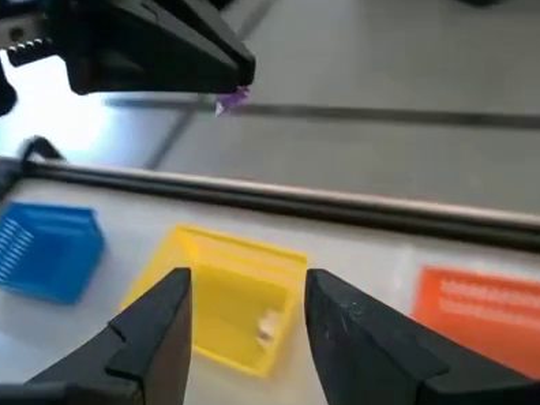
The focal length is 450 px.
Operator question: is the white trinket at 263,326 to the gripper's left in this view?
No
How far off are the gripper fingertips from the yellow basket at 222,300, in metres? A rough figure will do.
0.35
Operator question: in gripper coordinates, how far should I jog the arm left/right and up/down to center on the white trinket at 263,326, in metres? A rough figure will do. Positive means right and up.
[0.03, -0.18]
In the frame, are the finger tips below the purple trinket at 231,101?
Yes
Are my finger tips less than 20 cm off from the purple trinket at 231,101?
Yes
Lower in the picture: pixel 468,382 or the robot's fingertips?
Pixel 468,382
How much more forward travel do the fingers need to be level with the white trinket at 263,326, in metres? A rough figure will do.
0.25
